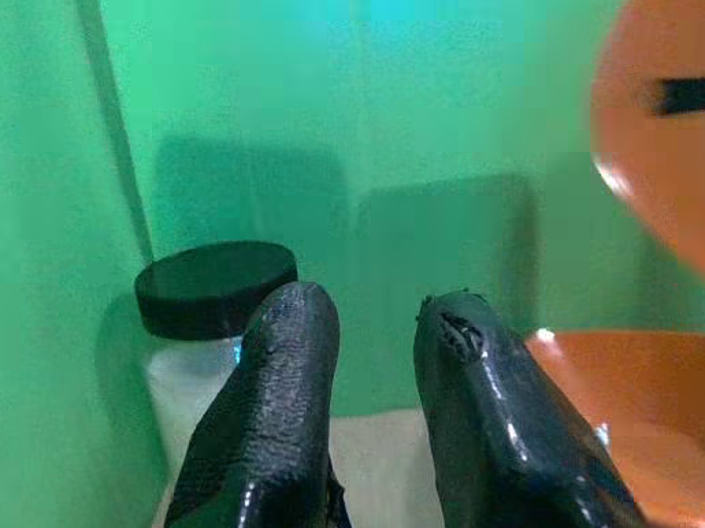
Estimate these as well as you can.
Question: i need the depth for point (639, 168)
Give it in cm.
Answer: 27.9

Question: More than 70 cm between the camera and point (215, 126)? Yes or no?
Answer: no

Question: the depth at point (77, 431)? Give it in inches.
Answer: 11.1

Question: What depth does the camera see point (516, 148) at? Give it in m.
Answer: 0.410

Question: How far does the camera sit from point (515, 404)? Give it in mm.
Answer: 66

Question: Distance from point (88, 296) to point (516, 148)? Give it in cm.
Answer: 30.4

